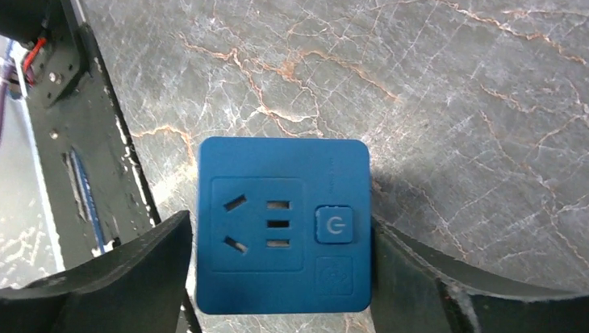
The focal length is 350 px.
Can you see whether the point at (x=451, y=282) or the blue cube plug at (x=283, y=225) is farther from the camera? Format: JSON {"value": "blue cube plug at (x=283, y=225)"}
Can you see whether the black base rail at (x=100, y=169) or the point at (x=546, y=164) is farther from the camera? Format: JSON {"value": "black base rail at (x=100, y=169)"}
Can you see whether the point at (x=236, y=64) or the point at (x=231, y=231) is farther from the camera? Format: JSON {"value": "point at (x=236, y=64)"}
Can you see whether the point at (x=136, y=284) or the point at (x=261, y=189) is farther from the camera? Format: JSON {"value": "point at (x=261, y=189)"}
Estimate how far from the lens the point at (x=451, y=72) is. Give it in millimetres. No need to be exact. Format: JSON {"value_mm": 164}
